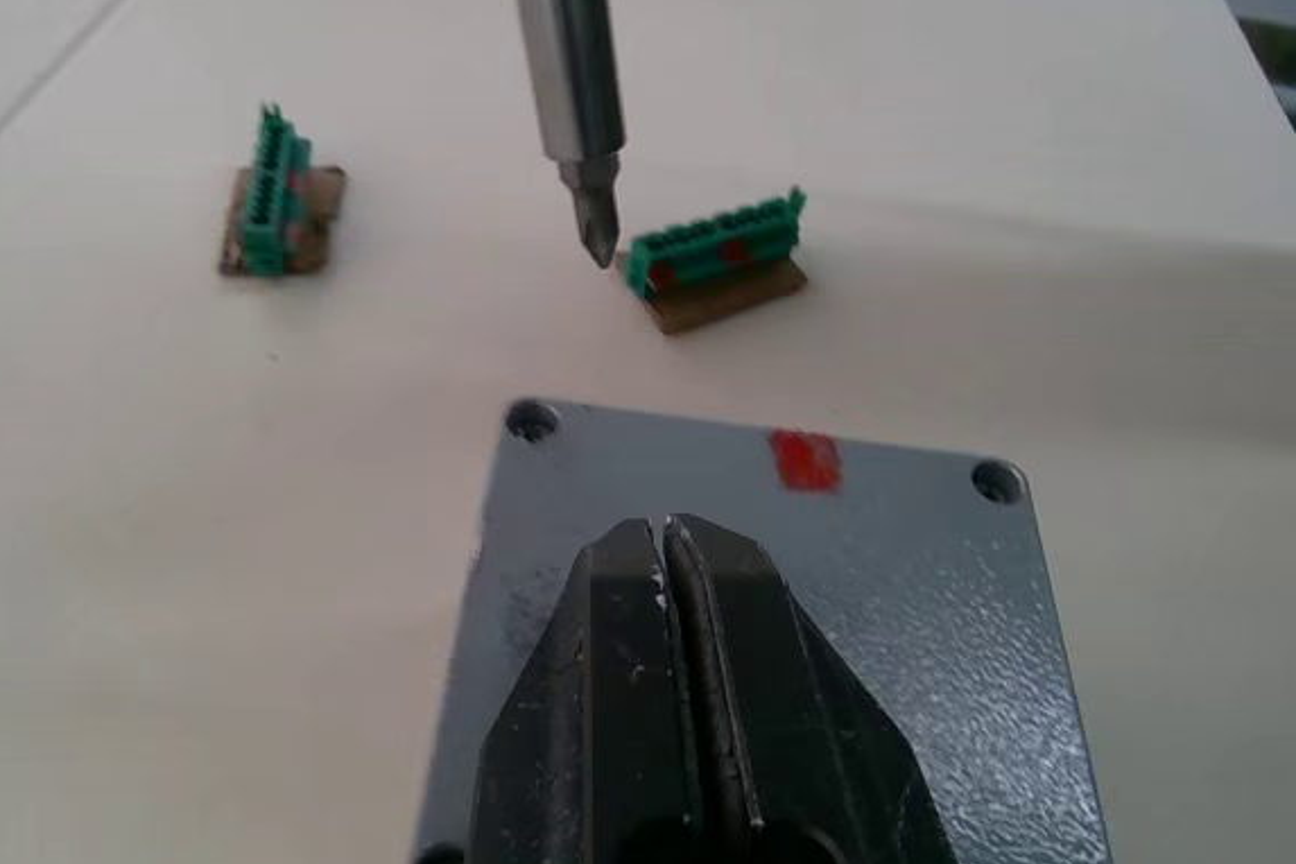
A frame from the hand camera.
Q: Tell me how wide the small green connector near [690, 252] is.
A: 12 mm
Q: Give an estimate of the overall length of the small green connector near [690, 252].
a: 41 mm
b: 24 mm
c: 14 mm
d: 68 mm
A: a
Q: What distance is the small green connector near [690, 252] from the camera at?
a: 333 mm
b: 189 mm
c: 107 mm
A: b
